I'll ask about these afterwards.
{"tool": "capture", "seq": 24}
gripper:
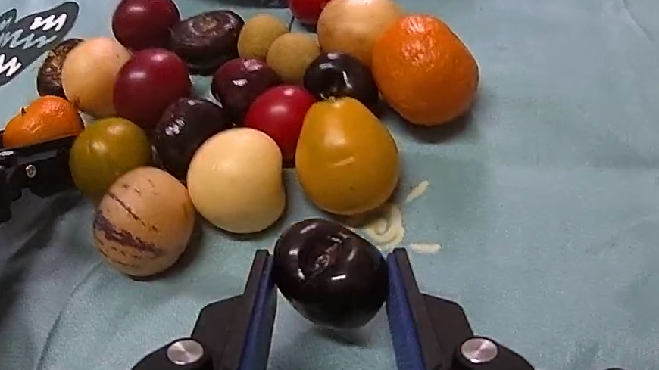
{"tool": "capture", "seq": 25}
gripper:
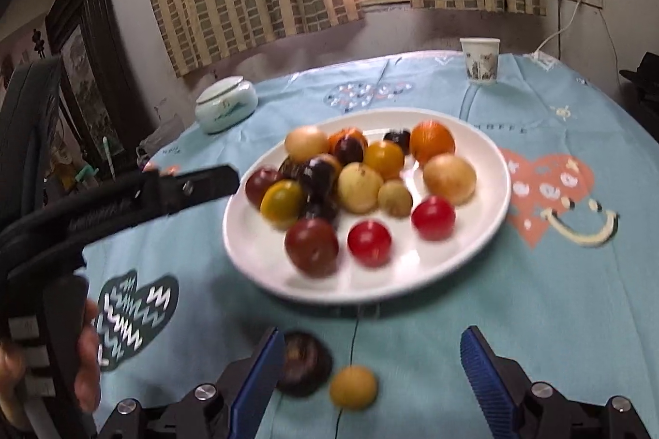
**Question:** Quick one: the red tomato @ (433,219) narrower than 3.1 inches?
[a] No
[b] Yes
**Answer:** [b] Yes

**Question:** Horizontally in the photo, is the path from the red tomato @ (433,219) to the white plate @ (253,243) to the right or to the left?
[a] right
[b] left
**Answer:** [b] left

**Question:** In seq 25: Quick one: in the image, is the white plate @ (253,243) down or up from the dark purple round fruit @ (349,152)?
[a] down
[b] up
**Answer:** [a] down

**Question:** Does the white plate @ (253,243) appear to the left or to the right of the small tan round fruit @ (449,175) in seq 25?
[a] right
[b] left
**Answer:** [b] left

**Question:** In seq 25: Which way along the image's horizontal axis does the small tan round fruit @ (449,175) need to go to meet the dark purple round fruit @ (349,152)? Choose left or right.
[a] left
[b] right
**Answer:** [a] left

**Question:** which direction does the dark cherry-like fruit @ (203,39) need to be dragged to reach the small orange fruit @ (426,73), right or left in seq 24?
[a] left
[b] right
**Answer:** [b] right

